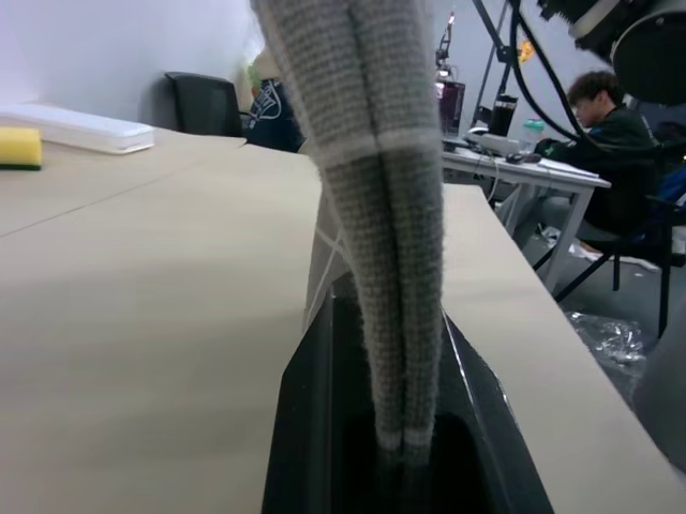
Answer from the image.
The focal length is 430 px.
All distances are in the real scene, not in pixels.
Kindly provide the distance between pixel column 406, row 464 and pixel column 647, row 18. Close to 0.343m.
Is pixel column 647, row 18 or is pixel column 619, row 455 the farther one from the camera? Pixel column 647, row 18 lies farther out.
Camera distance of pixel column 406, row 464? The depth is 0.059m.
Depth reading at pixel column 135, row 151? Approximately 0.608m.
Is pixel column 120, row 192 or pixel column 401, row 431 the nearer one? Pretty sure it's pixel column 401, row 431.
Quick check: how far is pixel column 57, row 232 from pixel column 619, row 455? 0.385m
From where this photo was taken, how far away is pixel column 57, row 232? It's roughly 0.314m from the lens.
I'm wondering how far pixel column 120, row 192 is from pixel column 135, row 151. Best guess: 0.221m.
